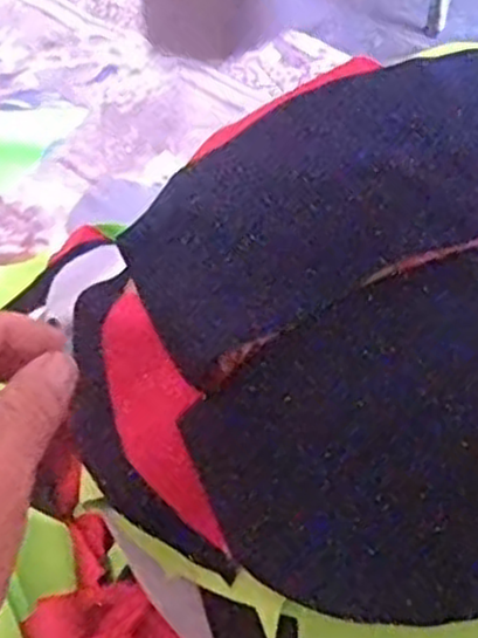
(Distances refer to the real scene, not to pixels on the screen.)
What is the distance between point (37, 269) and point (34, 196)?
9.9cm

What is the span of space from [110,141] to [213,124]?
10.8 centimetres

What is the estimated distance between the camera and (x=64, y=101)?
0.933 meters

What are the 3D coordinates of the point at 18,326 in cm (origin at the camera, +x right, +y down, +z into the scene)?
(-7.4, 0.2, 30.2)

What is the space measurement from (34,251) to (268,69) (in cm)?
33.4

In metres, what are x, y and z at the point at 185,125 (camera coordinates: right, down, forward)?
(-0.057, -0.202, 0.900)

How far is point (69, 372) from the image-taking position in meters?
0.304

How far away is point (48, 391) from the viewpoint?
11.49 inches

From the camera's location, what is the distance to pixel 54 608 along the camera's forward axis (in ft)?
1.637

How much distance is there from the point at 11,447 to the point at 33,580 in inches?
11.49

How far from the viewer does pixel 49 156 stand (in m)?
0.884

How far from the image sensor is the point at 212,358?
1.099ft

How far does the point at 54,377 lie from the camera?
0.297 meters

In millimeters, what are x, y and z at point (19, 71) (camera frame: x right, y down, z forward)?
(-248, -278, 970)

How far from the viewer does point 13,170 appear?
87.7cm

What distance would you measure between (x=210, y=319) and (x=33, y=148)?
609mm

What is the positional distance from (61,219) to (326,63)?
349 millimetres

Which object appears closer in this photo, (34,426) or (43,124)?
(34,426)

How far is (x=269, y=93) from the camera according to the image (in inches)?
36.58
